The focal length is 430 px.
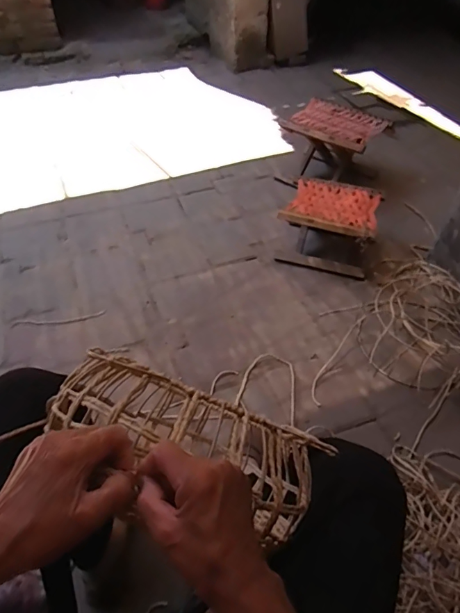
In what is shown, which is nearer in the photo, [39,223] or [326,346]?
[326,346]

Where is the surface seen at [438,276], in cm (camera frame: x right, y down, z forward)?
(62.2, -8.8, 127.4)

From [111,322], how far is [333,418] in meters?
0.650

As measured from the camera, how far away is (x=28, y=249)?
139.4 cm

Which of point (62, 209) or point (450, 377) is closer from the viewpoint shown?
point (450, 377)

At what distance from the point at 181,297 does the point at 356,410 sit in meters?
0.589

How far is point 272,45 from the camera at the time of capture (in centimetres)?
249.0

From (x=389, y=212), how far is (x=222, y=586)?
1521 millimetres

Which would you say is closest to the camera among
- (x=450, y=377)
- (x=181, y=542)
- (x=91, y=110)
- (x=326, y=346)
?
(x=181, y=542)

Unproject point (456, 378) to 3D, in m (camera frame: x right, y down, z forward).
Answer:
(0.538, 0.171, 1.014)

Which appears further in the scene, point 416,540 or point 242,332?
point 242,332

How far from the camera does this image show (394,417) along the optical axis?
1.029 meters

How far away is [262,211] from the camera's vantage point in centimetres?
157.0

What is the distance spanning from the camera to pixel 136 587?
74.3cm

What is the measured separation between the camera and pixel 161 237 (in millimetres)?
1467

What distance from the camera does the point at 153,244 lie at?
1.438 meters

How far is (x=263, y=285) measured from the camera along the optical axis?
1.326 m

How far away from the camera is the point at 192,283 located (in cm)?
132.5

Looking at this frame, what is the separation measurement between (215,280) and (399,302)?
548 millimetres

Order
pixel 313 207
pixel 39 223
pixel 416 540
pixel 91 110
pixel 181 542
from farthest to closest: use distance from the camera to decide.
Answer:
pixel 91 110, pixel 39 223, pixel 313 207, pixel 416 540, pixel 181 542

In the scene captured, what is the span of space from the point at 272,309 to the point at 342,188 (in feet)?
1.470

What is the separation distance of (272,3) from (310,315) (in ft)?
6.465

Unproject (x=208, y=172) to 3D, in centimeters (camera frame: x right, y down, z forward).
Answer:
(-8.9, -54.3, 173.1)
